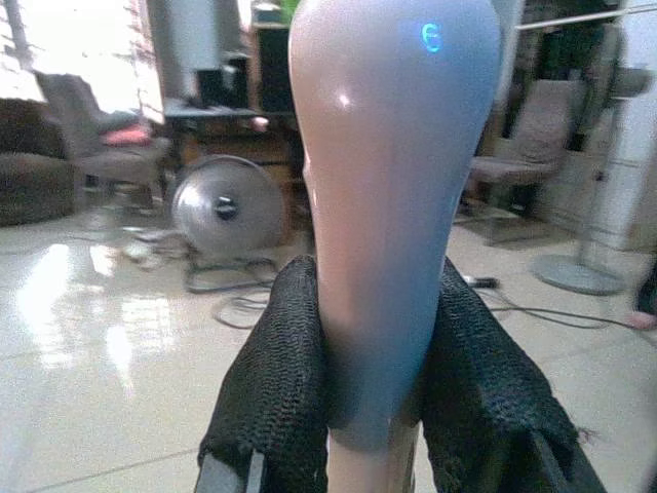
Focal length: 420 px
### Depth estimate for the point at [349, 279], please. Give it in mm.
Estimated at 63 mm.

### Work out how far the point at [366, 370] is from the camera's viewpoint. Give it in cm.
I'd say 6.9 cm.

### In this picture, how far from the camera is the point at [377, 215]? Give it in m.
0.059 m.

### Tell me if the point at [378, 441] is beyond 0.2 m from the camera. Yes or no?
no

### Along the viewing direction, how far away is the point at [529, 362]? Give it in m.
Roughly 0.068 m.

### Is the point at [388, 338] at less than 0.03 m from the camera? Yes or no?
no

